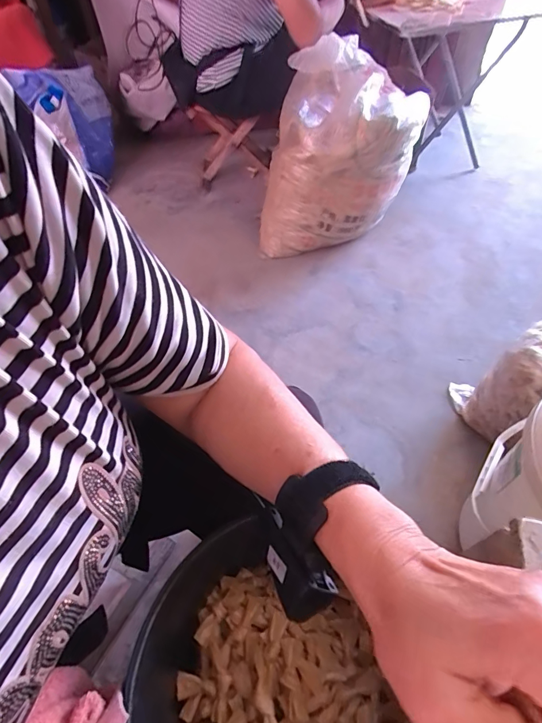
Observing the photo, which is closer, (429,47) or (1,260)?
(1,260)

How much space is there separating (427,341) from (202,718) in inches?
34.61

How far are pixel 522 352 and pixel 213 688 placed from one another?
0.756 m

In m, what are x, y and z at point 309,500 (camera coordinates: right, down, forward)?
(0.023, 0.082, 0.235)

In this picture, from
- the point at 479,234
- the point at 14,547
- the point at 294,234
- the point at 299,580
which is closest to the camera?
the point at 14,547

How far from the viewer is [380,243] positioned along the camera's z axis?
4.144 feet

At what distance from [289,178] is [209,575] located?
3.098ft

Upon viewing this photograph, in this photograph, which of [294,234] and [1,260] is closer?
[1,260]

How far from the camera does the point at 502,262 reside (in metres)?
1.213

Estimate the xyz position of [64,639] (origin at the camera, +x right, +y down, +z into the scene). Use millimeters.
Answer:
(-121, 163, 231)

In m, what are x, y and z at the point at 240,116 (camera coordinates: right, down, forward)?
(-0.096, -0.777, 1.253)

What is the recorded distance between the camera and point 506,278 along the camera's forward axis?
45.35 inches

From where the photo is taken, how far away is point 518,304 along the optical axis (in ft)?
3.560

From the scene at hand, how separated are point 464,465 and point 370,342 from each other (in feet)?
1.186

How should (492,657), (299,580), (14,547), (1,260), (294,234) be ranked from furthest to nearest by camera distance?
(294,234) > (299,580) > (14,547) > (1,260) > (492,657)

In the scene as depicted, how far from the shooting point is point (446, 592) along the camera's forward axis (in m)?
0.175

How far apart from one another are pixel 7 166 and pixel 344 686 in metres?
0.548

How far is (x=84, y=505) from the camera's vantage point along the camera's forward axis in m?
0.232

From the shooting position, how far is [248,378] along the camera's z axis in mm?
307

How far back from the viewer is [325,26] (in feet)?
3.344

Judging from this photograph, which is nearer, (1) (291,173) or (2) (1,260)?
(2) (1,260)

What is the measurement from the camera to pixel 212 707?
42.9 centimetres

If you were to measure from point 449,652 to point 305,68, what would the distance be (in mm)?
1203
